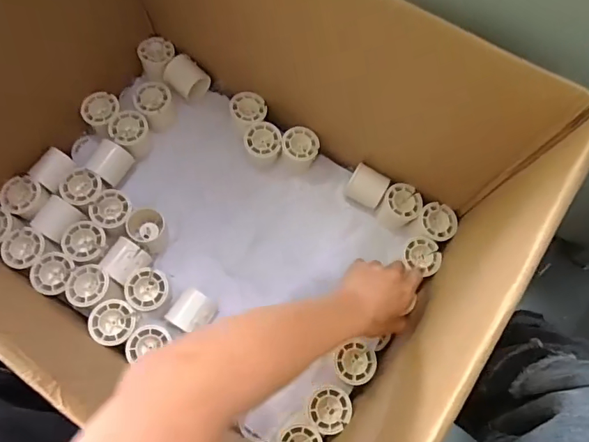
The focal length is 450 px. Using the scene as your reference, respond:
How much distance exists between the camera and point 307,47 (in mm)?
672

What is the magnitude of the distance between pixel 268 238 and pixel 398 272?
0.229 m

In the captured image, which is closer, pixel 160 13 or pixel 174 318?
pixel 174 318

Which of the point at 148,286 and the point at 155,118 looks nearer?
the point at 148,286

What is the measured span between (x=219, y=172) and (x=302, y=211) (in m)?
0.144

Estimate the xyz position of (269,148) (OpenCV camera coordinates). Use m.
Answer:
(-0.037, -0.108, 0.669)

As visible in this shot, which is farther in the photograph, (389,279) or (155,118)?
(155,118)

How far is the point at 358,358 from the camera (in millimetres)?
577

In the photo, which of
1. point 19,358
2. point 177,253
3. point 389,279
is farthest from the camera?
point 177,253

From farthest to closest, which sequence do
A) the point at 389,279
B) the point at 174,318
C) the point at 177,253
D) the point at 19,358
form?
the point at 177,253, the point at 174,318, the point at 389,279, the point at 19,358

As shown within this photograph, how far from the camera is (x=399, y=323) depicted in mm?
546

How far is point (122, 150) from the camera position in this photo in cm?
66.1

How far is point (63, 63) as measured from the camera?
2.159ft

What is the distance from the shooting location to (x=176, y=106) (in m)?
0.698

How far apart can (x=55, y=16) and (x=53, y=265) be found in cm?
35.1

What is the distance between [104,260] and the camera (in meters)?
0.606

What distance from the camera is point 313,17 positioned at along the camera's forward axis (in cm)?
64.5

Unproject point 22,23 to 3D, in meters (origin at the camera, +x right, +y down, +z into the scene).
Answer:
(-0.362, -0.263, 0.597)

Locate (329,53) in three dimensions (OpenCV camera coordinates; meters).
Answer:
(0.052, -0.247, 0.661)

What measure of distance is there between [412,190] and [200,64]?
39.4 cm

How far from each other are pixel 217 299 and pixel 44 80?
398 millimetres

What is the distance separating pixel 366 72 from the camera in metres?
0.648

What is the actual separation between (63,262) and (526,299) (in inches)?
28.27
